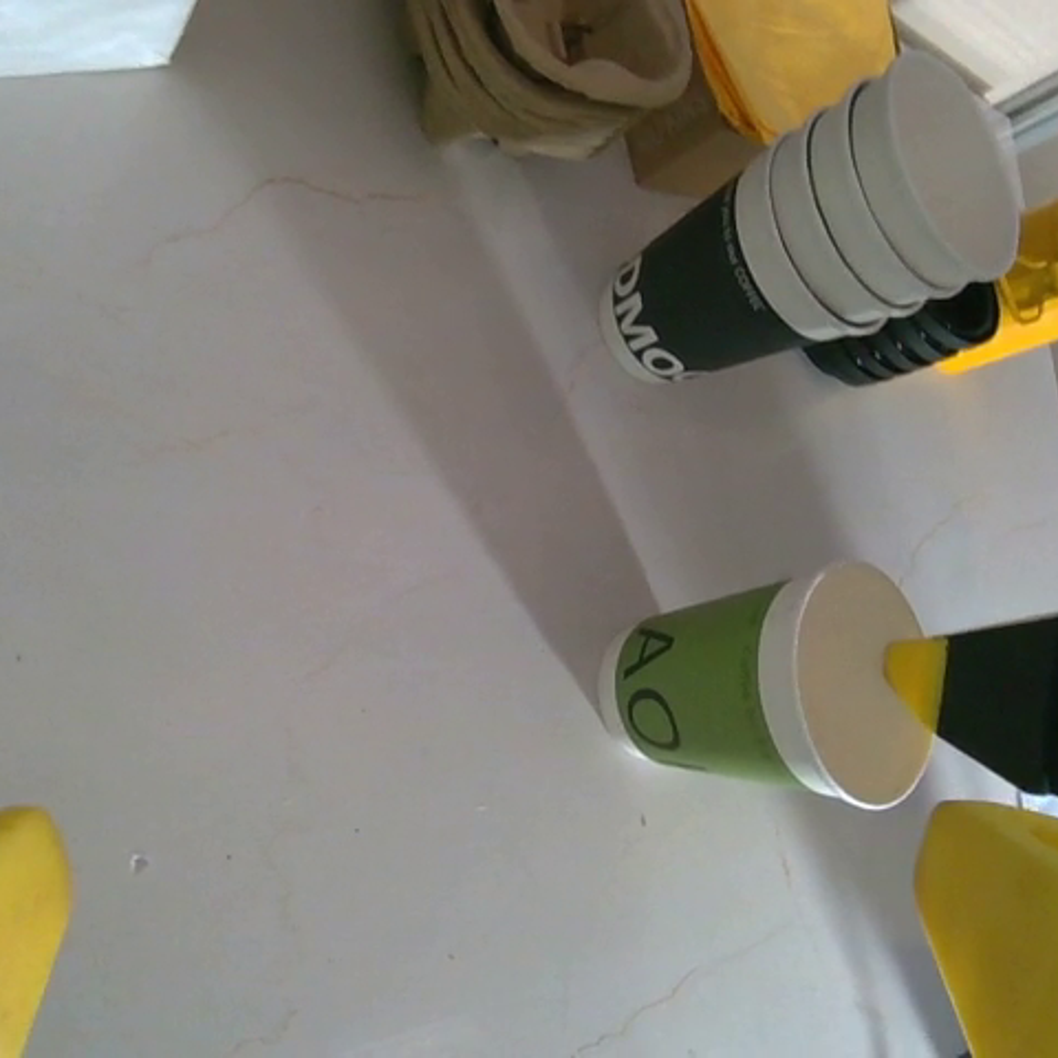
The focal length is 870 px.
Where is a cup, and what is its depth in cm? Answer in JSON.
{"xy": [761, 684], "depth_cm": 29.6}
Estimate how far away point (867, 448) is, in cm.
53.8
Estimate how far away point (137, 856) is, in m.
0.26
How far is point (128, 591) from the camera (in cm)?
27.6
